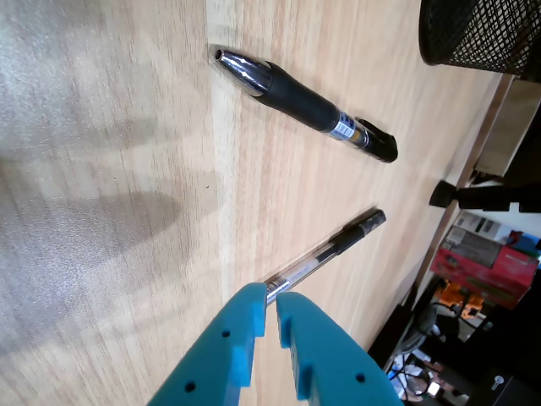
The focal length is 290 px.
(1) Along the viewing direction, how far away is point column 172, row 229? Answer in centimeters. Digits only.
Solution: 12
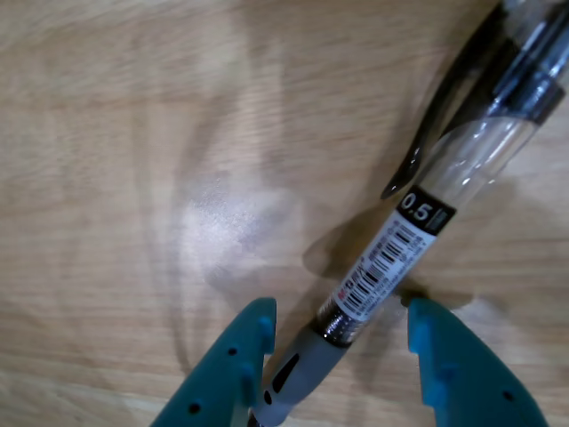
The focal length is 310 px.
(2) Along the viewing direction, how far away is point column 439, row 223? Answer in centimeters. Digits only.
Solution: 10
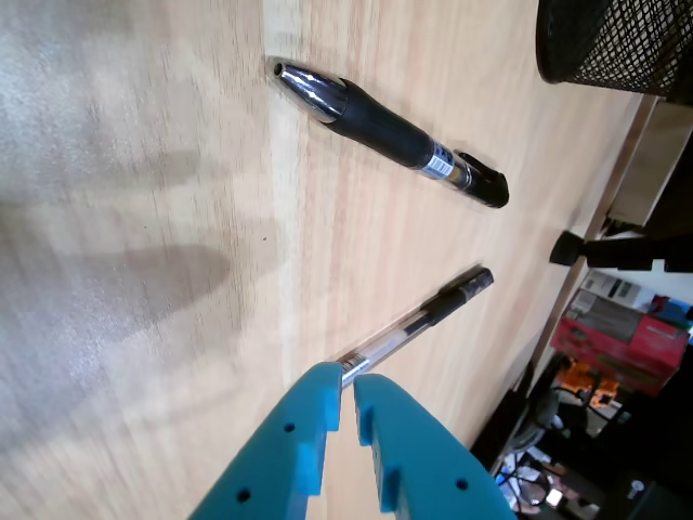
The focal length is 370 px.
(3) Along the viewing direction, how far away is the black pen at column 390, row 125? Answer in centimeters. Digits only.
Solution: 12
